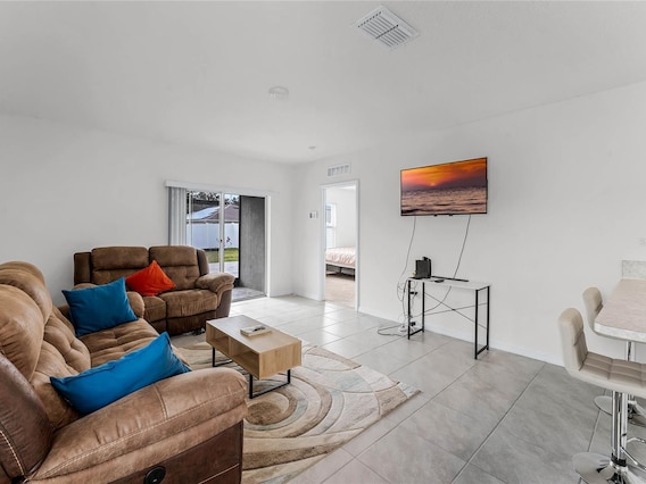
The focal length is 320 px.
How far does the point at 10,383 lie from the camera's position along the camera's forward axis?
0.94 meters

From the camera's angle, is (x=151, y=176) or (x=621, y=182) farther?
(x=151, y=176)

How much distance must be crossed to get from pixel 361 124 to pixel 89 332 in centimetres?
349

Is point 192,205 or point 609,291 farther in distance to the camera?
point 192,205

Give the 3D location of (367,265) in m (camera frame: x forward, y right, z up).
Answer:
(4.92, 0.68, -0.36)

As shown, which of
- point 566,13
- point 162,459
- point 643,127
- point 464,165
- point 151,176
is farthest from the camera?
point 151,176

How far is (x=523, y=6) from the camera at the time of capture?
1.84 meters

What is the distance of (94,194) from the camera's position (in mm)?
4083

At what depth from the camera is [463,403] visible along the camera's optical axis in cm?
248

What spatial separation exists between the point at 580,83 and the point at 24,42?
4.32 m

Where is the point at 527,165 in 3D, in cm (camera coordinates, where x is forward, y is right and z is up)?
(340, 214, 81)

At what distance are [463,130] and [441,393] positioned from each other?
293cm

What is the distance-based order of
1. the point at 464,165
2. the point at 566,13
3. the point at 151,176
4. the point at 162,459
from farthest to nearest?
the point at 151,176
the point at 464,165
the point at 566,13
the point at 162,459

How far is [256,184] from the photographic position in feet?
18.9

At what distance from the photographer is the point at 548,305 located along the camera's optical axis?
3.28 metres

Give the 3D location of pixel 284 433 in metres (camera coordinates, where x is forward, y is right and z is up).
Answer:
(2.09, -0.26, -1.26)

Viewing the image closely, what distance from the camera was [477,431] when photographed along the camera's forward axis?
2.15 metres

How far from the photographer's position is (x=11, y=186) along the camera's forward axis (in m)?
3.51

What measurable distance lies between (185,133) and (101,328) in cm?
265

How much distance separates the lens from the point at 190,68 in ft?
8.26

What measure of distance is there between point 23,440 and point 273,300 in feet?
16.2

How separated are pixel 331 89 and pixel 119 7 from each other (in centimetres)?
165

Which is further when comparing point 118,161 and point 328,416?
point 118,161
